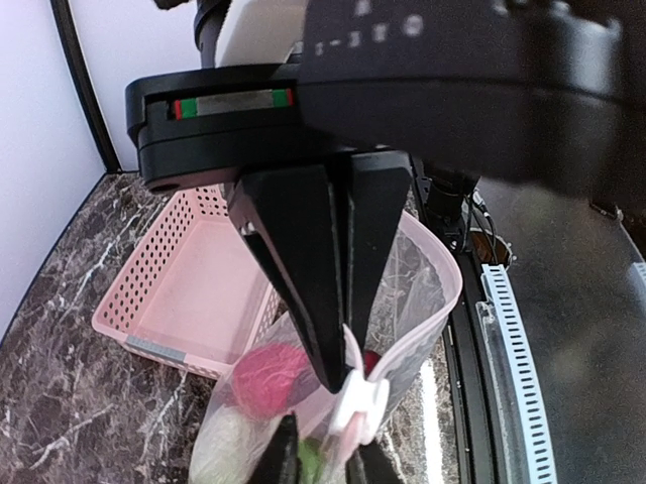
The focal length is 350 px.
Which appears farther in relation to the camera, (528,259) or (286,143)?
(528,259)

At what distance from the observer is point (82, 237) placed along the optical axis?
1.905ft

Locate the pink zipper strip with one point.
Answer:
(424, 324)

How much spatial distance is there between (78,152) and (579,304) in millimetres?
1044

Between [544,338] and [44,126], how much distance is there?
3.194ft

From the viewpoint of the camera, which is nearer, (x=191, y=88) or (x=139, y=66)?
(x=191, y=88)

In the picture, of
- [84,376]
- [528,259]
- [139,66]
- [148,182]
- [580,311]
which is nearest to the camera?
[148,182]

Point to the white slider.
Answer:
(358, 401)

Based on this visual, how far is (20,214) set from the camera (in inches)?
19.50

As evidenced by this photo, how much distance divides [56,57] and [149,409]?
72.8 centimetres

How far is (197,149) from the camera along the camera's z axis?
75 millimetres

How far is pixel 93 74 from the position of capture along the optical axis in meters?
0.627

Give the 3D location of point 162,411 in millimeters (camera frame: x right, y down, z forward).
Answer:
(-187, 206, 362)

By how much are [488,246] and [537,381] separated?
0.797ft

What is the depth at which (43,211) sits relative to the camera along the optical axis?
0.560m

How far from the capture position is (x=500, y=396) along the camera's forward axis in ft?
1.171

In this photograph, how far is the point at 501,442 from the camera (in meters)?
0.319

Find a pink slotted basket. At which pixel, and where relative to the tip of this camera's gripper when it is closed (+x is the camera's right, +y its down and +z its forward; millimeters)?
(151, 303), offset (-244, 34, 380)

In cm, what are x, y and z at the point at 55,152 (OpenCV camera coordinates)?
(-55.7, -19.5, 58.2)

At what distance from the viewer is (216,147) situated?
0.076 meters
